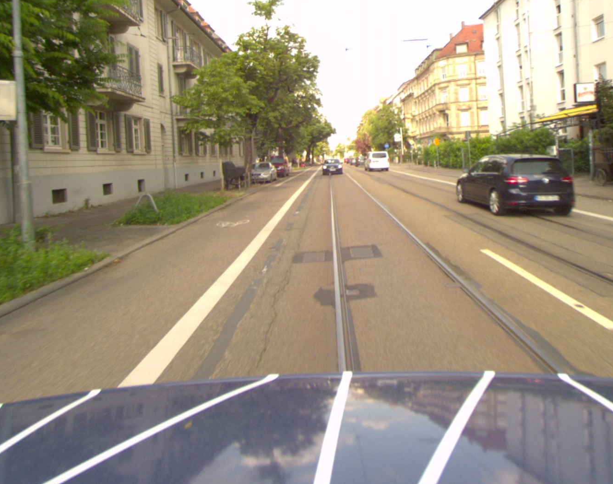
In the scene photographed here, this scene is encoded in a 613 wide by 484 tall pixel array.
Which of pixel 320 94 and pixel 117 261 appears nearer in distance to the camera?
pixel 117 261

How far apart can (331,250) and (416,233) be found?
2.35 meters

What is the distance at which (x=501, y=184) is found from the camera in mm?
8981

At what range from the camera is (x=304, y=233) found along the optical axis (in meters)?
9.59

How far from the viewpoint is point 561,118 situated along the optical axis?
24.1 m

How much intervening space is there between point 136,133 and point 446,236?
17.1 m

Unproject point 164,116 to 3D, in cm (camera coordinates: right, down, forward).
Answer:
(-789, -708, 2365)

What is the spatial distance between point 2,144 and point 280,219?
25.6 ft

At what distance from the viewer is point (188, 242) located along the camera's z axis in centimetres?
994

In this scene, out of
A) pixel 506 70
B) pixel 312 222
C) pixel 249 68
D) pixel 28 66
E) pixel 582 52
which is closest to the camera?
pixel 28 66

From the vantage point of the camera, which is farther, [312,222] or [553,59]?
[553,59]

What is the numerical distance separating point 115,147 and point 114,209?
3013mm

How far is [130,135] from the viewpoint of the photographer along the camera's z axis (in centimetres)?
1907

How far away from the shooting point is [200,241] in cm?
986

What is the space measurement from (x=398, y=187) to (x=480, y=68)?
45.2m

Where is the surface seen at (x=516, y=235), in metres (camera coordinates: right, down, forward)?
(4.24, -0.12, 8.15)

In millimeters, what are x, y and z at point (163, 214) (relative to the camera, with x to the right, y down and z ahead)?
(-3982, -851, 12491)

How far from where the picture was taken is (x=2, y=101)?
721cm

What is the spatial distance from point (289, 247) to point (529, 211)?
4728 millimetres

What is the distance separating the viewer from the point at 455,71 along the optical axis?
56.3 meters

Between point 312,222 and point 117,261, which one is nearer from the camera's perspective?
point 117,261

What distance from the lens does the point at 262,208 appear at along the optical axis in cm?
1518

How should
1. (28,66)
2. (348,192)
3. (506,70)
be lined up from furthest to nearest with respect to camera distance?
(506,70)
(348,192)
(28,66)
